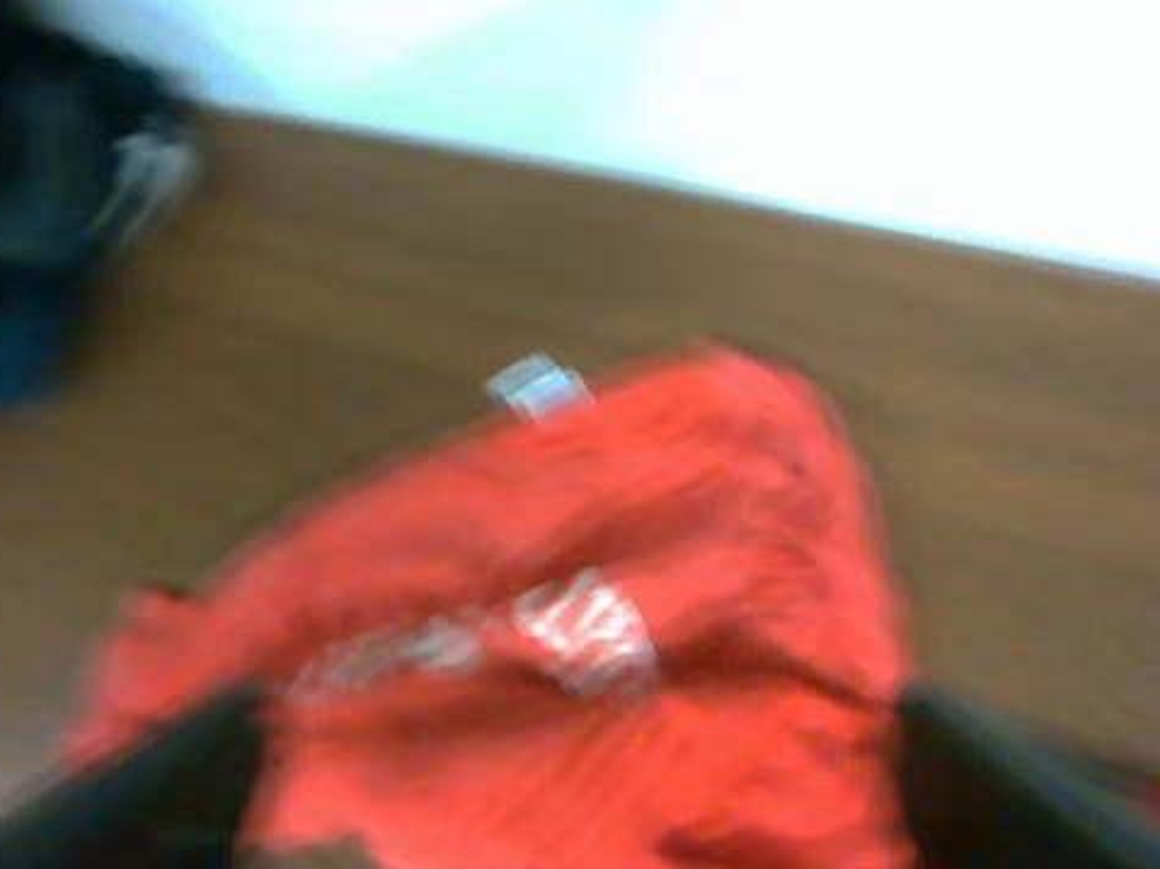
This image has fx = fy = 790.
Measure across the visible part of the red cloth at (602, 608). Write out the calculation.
True size ≈ 38.1 cm
Opposite edges: (131, 608), (897, 608)
Size in pixels = 897 − 131 = 766 px
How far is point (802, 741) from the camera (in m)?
0.318
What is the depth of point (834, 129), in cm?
38.6
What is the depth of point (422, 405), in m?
0.440
